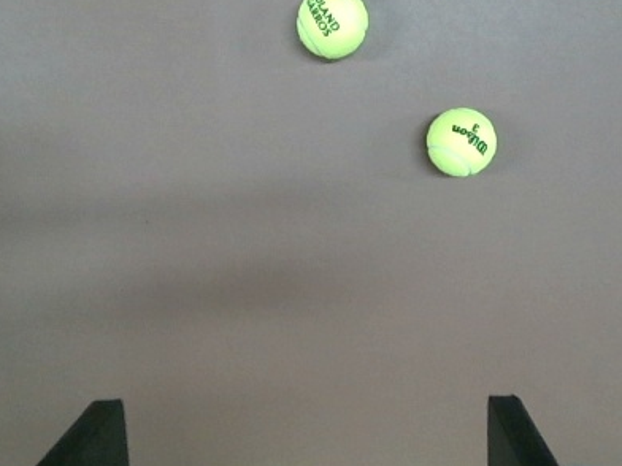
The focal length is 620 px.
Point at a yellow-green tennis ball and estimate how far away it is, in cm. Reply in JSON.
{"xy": [332, 24], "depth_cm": 56.6}
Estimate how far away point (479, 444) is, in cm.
69.7
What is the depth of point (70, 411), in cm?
69.0
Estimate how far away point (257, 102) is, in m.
0.635
